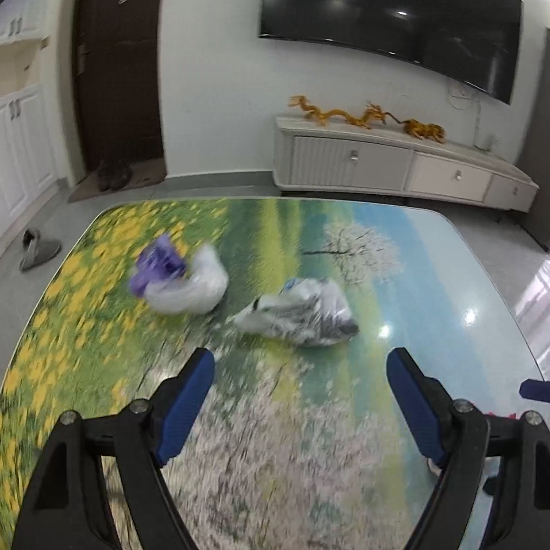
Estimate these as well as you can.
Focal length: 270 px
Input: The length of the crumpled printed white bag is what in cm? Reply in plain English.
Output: I make the crumpled printed white bag about 9.2 cm.
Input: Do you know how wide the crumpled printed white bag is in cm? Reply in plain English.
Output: It's about 5.0 cm across.
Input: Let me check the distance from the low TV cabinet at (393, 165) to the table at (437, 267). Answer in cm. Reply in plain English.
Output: Approximately 102.9 cm.
